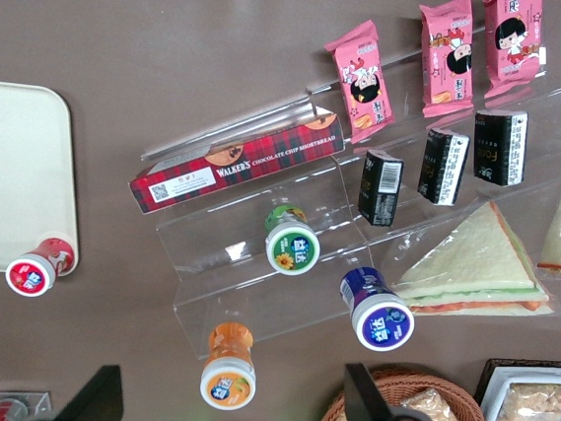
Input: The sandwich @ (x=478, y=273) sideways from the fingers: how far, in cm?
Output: right by 21
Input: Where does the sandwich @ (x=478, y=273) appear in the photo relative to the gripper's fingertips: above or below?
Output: above
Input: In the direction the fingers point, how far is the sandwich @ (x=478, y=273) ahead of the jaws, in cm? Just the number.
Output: 19
